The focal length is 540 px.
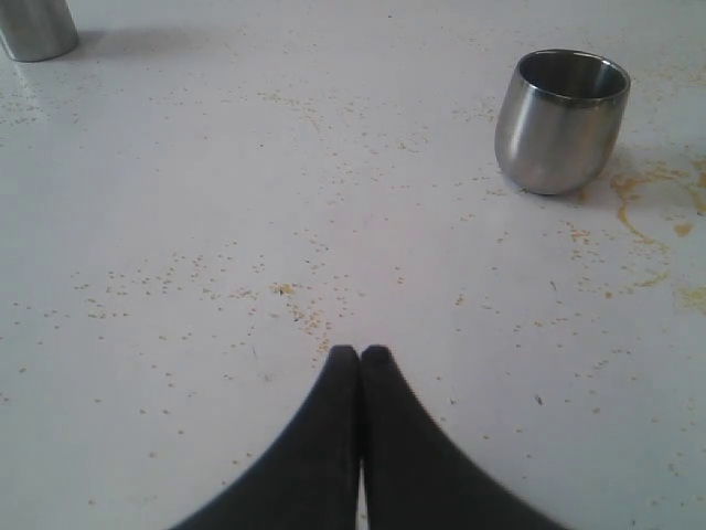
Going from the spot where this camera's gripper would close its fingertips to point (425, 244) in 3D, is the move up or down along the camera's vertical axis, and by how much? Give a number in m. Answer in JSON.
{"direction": "up", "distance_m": 0.029}

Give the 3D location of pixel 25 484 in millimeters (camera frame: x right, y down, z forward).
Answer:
(-131, 98, 221)

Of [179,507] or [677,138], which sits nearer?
[179,507]

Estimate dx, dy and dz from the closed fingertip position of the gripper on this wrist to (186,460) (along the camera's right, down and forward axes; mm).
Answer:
(-70, 60, 108)

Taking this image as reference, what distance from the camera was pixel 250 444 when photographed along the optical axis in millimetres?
233

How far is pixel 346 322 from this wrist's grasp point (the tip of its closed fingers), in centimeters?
16.5

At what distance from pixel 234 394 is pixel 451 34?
0.471m

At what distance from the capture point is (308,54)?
546 millimetres

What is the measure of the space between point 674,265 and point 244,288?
9.72 inches

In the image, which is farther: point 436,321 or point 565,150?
point 565,150

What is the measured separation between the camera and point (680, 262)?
318 mm

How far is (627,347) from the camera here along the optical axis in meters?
0.272

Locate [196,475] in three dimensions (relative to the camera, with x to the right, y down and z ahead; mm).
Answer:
(-63, 96, 223)

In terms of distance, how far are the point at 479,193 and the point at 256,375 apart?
198mm

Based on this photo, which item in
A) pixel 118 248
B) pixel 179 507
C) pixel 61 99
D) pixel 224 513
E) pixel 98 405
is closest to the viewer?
pixel 224 513

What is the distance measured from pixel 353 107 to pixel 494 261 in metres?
0.207

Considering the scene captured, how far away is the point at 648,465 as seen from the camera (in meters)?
0.226

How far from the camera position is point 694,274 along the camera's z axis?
311 millimetres

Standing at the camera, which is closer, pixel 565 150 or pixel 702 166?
pixel 565 150

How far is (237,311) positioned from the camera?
29.0cm

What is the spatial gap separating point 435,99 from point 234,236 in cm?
23.3

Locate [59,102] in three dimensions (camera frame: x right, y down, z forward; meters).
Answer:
(-0.250, -0.119, 0.470)

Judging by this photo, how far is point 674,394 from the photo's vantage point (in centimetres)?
25.2

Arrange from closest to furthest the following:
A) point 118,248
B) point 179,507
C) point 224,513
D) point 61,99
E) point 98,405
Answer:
point 224,513 < point 179,507 < point 98,405 < point 118,248 < point 61,99

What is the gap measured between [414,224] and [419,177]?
0.054m

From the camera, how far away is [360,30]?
59.5 centimetres

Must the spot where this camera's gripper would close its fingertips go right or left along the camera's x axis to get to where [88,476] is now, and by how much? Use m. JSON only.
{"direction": "left", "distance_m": 0.108}
